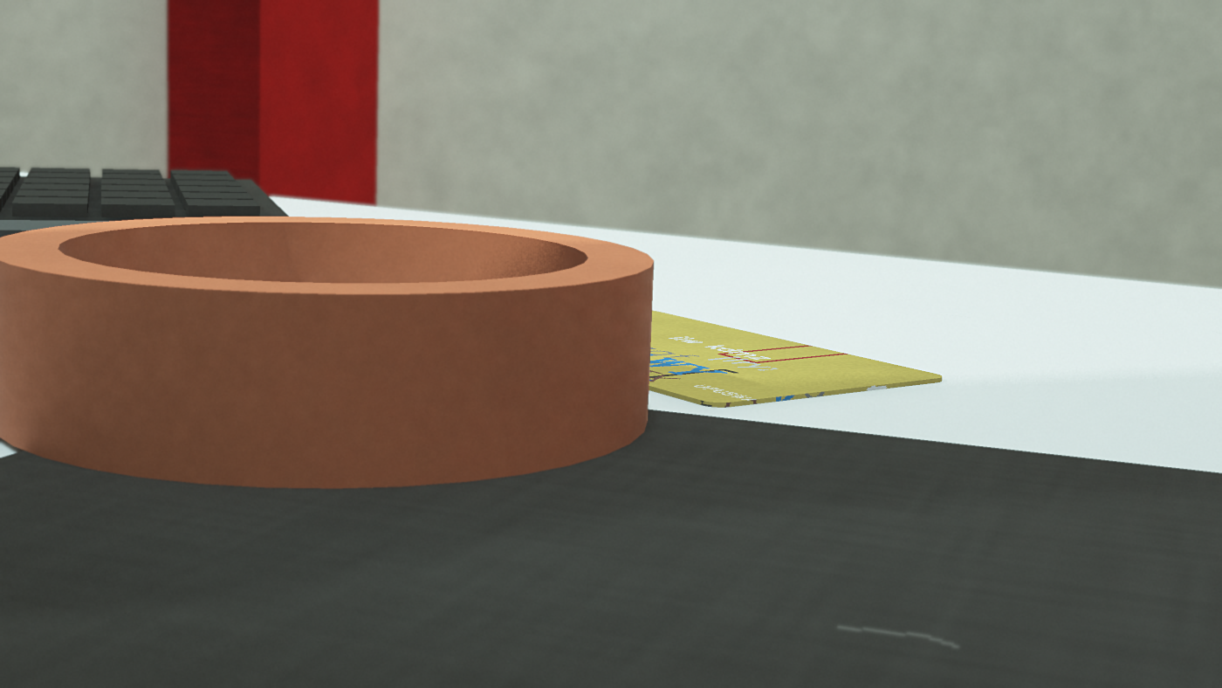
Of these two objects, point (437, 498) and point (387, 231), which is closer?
point (437, 498)

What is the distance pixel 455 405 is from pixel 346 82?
2.06 m

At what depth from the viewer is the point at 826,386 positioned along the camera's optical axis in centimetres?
29.1

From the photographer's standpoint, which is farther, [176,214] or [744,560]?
[176,214]

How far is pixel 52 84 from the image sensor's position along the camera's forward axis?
2.24 meters

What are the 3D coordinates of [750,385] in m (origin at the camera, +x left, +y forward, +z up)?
(-0.023, 0.290, -0.007)

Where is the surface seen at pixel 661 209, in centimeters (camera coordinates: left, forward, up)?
(-6.8, 234.2, 18.1)

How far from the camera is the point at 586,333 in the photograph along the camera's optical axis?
22.8 cm

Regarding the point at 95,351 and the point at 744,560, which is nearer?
the point at 744,560

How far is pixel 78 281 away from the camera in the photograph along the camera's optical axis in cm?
21.4

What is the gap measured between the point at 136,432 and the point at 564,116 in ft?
6.95

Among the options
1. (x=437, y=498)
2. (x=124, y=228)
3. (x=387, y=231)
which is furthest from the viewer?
(x=387, y=231)

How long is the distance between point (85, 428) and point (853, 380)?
135 mm

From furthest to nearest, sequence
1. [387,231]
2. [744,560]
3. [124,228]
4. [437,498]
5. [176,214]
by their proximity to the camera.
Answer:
[176,214] → [387,231] → [124,228] → [437,498] → [744,560]

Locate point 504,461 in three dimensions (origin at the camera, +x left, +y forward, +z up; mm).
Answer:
(14, 221, -15)

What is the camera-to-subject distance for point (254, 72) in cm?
208.9

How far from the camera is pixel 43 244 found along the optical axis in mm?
246

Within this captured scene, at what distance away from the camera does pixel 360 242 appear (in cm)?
29.3

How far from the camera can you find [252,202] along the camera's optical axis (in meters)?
0.41

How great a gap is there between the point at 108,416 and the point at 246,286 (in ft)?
0.08

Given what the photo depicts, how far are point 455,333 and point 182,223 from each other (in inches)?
3.36

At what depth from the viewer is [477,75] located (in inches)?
90.13

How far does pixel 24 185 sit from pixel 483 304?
0.25 meters
